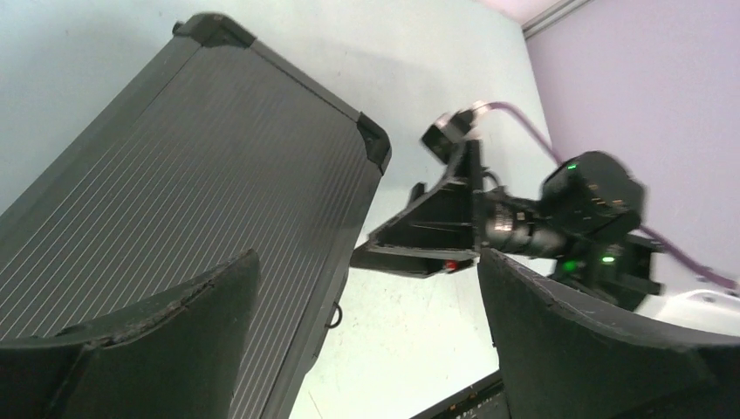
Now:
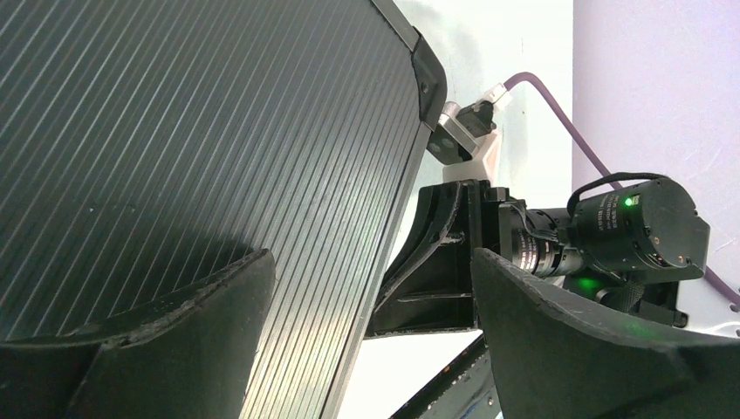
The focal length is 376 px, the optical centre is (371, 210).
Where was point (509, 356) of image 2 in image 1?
on the gripper
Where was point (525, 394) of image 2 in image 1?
on the gripper
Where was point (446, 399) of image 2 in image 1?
out of view
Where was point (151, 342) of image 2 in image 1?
on the gripper
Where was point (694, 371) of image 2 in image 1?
on the gripper
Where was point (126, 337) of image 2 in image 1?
on the gripper
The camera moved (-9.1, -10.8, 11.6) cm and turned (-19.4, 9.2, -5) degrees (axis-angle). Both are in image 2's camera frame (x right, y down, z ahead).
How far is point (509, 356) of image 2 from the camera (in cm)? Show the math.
Same point in image 1: it moves with the camera, so can't triangulate
Estimated depth ≈ 10.7 cm
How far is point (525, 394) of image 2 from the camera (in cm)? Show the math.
Same point in image 1: it moves with the camera, so can't triangulate
Estimated depth ≈ 9.7 cm
